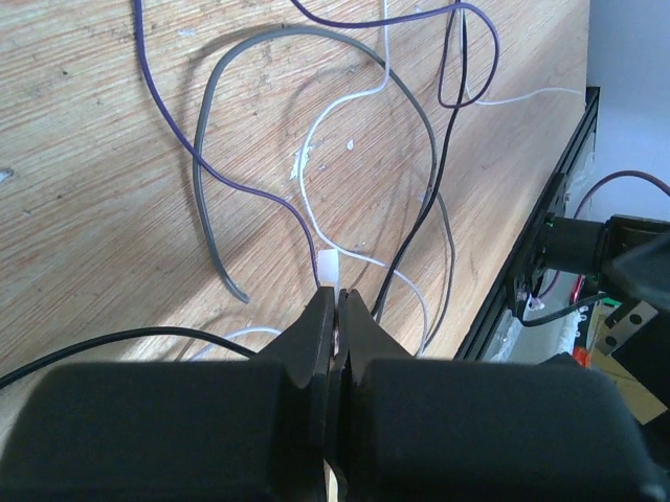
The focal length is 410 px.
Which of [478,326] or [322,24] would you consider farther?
[478,326]

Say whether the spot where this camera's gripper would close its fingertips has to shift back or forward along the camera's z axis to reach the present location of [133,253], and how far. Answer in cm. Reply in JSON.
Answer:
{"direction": "back", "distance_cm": 2.1}

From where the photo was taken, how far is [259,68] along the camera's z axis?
0.152m

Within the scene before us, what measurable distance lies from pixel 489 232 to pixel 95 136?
0.333 meters

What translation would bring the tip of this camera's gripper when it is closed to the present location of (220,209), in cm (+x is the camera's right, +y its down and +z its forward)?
(-3.6, -3.4, 0.1)

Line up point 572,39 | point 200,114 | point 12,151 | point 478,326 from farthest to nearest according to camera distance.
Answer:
1. point 572,39
2. point 478,326
3. point 200,114
4. point 12,151

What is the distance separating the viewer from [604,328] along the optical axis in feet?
0.807

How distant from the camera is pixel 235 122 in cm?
14.9

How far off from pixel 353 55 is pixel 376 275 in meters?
0.117

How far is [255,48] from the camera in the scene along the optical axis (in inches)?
5.89

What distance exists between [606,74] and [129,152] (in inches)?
28.29

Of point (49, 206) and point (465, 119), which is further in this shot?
point (465, 119)

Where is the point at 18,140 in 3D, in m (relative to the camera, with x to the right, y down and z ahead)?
(-0.079, -0.028, 0.101)

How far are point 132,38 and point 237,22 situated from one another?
0.039 meters

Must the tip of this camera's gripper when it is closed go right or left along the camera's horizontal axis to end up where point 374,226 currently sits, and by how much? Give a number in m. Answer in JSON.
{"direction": "right", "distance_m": 0.028}

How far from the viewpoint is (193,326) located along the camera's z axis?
15.1cm

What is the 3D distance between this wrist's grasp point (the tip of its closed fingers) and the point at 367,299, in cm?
9.2

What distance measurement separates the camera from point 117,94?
117mm

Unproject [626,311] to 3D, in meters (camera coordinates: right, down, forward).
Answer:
(0.165, 0.034, 0.230)

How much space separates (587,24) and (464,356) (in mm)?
444

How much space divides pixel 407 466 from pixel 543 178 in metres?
0.527

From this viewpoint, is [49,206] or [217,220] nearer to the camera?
[49,206]

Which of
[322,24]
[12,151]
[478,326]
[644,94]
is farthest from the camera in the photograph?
[644,94]

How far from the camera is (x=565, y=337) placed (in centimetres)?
78.1

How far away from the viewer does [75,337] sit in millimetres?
120

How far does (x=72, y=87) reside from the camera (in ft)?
0.355

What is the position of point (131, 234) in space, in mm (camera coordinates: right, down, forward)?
(-64, -5, 127)
